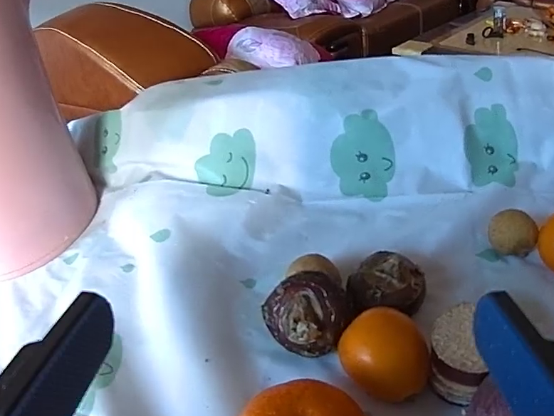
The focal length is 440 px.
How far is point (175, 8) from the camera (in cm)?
245.9
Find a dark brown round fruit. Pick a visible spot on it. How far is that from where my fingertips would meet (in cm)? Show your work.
Where the fingertips would meet: pixel (290, 285), depth ≈ 13.1 cm
Dark brown round fruit: pixel (389, 277), depth ≈ 19.3 cm
Ahead = object depth - fingertip depth = 19.3 - 13.1 = 6.2 cm
Right of the fingertips ≈ 4.5 cm
Down from the fingertips ≈ 1.4 cm
Total distance = sqrt(ahead^2 + right^2 + down^2) = sqrt(6.2^2 + 4.5^2 + 1.4^2) = 7.8 cm
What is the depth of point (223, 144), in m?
0.32
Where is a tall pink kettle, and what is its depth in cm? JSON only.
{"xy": [1, 184], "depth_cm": 24.3}
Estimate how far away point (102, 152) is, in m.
0.35
